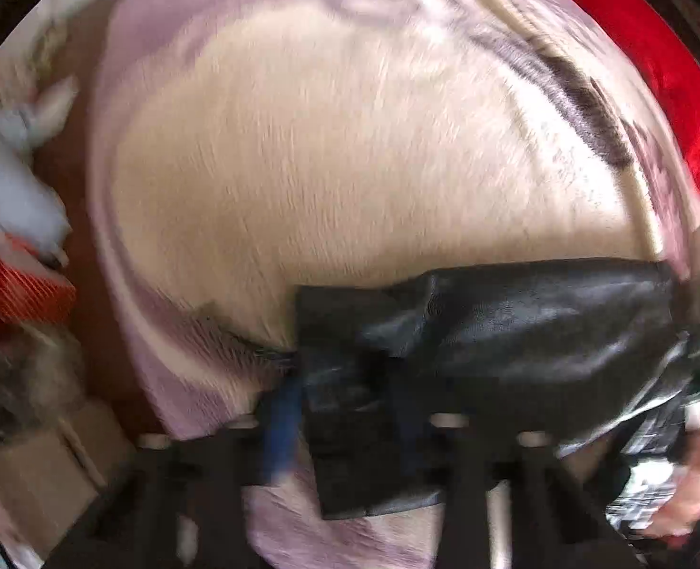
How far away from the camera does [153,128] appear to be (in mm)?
114

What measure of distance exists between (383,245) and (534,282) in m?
0.080

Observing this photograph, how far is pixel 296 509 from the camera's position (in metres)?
0.114

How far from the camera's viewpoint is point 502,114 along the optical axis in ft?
0.486

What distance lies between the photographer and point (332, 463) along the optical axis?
100 millimetres

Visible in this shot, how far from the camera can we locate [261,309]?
0.120 m

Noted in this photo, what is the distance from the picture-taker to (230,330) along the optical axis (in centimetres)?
11.7

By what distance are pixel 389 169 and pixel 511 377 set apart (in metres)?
0.120

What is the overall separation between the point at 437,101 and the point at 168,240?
15.9 cm

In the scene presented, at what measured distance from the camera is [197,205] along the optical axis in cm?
11.7

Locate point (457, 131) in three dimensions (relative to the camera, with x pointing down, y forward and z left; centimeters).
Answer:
(-8.5, 14.2, -6.1)

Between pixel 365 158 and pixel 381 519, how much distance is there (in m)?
0.184

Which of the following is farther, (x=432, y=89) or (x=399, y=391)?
(x=432, y=89)

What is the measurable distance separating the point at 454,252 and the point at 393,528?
0.152 meters

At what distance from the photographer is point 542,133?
0.504 ft

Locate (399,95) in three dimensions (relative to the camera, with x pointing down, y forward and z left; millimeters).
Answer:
(-103, 136, -28)

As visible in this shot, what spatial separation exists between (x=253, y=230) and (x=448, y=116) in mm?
123

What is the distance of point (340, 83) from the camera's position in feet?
0.427

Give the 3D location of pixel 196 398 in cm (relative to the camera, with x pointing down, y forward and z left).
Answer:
(5.1, 11.2, 6.8)
